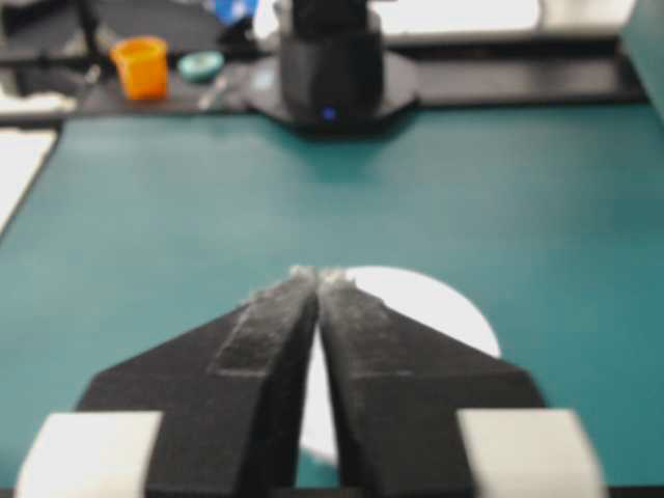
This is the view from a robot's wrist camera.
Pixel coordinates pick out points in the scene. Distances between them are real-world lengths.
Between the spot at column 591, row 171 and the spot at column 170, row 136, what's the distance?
Approx. 463 mm.

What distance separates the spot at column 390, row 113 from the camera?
Approx. 746 mm.

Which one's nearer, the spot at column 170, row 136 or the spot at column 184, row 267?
The spot at column 184, row 267.

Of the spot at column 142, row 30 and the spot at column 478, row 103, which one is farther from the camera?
The spot at column 142, row 30.

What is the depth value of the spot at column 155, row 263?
Approx. 604 mm.

